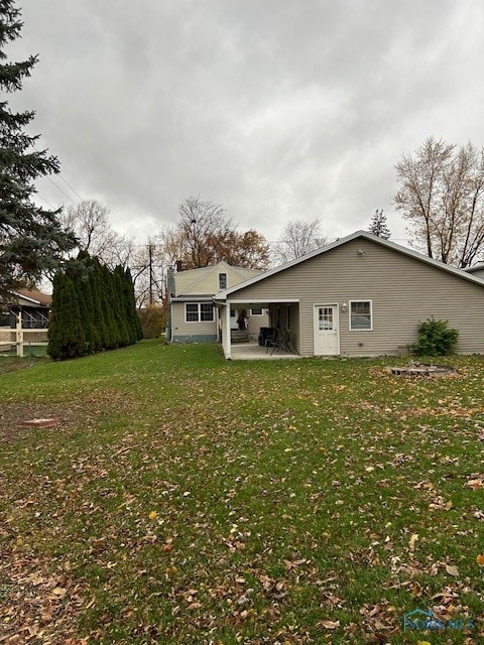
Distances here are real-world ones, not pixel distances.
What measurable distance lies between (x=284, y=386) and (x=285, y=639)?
7.31 meters

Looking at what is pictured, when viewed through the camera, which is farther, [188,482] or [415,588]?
[188,482]

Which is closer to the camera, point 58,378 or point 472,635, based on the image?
point 472,635

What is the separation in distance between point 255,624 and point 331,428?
3.79m

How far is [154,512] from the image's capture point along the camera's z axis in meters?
3.87

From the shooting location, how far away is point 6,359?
18.9 meters

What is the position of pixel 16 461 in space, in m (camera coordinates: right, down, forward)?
(-3.41, 2.10, 5.56)

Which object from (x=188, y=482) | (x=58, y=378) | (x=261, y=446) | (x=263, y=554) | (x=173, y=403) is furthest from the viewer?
(x=58, y=378)

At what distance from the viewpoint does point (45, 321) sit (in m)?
30.3

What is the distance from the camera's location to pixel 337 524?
3.34m

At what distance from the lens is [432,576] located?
259 cm

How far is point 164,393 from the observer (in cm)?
962

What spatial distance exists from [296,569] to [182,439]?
341 cm

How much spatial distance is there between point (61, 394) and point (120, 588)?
27.3 ft

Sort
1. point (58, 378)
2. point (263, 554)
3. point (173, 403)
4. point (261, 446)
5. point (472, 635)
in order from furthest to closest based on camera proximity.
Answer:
point (58, 378), point (173, 403), point (261, 446), point (263, 554), point (472, 635)

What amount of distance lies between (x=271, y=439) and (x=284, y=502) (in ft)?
5.91

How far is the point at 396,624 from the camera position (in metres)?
2.24

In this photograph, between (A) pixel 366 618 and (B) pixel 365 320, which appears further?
(B) pixel 365 320

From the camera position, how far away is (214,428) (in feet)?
20.9

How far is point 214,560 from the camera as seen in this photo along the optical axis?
120 inches

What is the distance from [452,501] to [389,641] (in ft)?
5.94

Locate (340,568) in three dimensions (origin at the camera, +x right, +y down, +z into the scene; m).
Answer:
(0.75, 1.87, 2.79)

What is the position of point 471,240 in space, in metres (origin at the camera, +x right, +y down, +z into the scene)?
(17.25, -6.18, 27.64)
